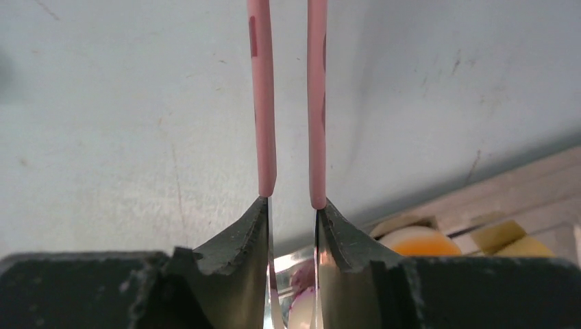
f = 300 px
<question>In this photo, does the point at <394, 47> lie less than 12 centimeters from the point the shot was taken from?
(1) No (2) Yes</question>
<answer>1</answer>
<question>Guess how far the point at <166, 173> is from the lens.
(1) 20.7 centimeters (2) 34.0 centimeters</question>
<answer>1</answer>
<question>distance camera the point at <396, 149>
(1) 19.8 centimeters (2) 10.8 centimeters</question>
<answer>1</answer>
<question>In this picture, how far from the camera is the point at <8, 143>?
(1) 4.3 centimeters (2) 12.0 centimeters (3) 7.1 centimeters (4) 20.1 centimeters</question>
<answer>4</answer>
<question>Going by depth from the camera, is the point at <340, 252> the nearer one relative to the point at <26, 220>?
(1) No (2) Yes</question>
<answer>2</answer>
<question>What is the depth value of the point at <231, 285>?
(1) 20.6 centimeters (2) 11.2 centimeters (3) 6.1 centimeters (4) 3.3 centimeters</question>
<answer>3</answer>
